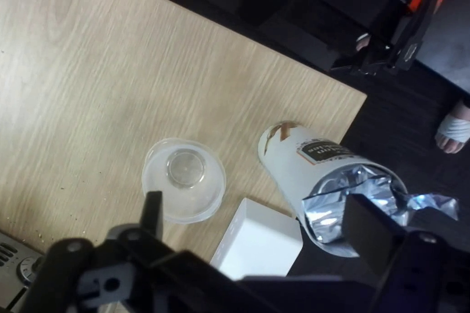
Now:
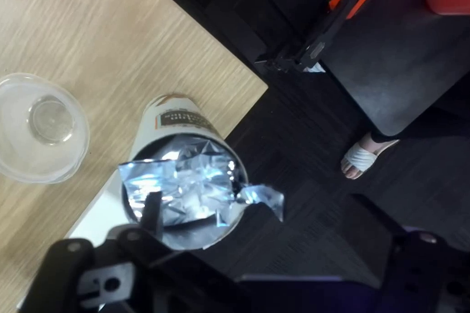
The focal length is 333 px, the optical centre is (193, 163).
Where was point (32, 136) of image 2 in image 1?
[172, 185]
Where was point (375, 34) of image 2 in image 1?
[463, 18]
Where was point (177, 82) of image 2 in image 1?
[283, 112]
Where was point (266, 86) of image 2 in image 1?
[364, 96]
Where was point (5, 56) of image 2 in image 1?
[141, 127]
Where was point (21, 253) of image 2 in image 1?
hidden
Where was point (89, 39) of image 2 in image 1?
[203, 97]
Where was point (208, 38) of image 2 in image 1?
[302, 68]
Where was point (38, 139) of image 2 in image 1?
[176, 186]
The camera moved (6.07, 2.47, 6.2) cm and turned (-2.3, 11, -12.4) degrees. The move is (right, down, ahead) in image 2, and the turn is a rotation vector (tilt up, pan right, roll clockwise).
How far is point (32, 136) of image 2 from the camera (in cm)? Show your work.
Match in image 1: (172, 185)
Lens distortion: small
With the camera's turn undone = (172, 185) rotated by (2.3, -11, 12.4) degrees = (104, 160)
Disparity in x = 104 − 32 = 72 px
Pixels from centre = 104 − 193 = -89 px
Depth = (focal length × move right − pixels from centre × move ahead) ÷ disparity = (333 × 6.07 − (-89) × 6.2) ÷ 72 = (2021.31 − (-551.8)) ÷ 72 = 2573.11 ÷ 72 = 35.7 cm
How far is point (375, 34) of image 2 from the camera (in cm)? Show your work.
Match in image 1: (463, 18)
Lens distortion: small
With the camera's turn undone = (463, 18) rotated by (2.3, -11, 12.4) degrees = (395, 70)
Disparity in y = 70 − 34 = 36 px
Pixels from centre = 70 − 163 = -93 px
Depth = (focal length × move down − pixels from centre × move ahead) ÷ disparity = (333 × 2.47 − (-93) × 6.2) ÷ 36 = (822.51 − (-576.6)) ÷ 36 = 1399.11 ÷ 36 = 38.9 cm
